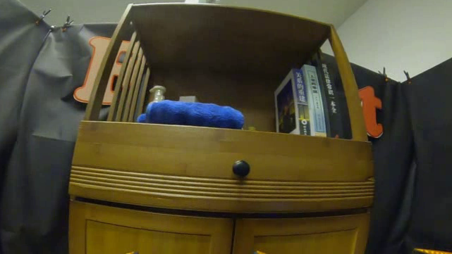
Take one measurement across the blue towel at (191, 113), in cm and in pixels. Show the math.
Physical size ≈ 17.2 cm
Edges: (146, 110), (244, 117)
Size in pixels = √((244 - 146)² + (117 - 110)²) = 98 px
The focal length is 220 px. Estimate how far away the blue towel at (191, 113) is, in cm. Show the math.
Depth = focal length · physical size / size in pixels = 220 · 17.2 / 98 = 38.6 cm
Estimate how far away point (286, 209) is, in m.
0.30
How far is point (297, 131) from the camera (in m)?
0.48
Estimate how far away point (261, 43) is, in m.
0.59
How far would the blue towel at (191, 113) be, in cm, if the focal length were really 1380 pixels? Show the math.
Depth = focal length · physical size / size in pixels = 1380 · 17.2 / 98 = 242.2 cm
